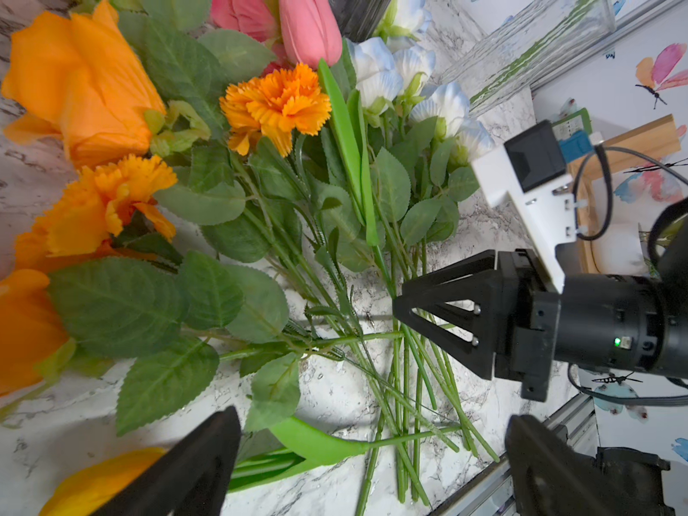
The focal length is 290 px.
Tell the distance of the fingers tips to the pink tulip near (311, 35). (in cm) The gap between the jaw tips and the pink tulip near (311, 35) is about 19.5 cm.
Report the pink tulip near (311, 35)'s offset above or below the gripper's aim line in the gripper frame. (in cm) In the tool frame, the vertical correction needed to align with the pink tulip near (311, 35) is 12.3 cm up.
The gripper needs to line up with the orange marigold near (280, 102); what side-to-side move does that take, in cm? In the left-right direction, the orange marigold near (280, 102) is displaced from the claw by 5.2 cm to the left.
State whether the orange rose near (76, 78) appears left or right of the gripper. The orange rose near (76, 78) is positioned to the gripper's left.
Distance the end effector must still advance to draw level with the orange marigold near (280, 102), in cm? Looking down the gripper's axis, the fingertips are behind the orange marigold near (280, 102) by 12.3 cm.
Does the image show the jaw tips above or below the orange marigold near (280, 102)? The jaw tips appear below the orange marigold near (280, 102) in the image.
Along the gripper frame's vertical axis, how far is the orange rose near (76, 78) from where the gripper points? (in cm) In the end effector's frame, the vertical correction needed to align with the orange rose near (76, 78) is 9.9 cm up.
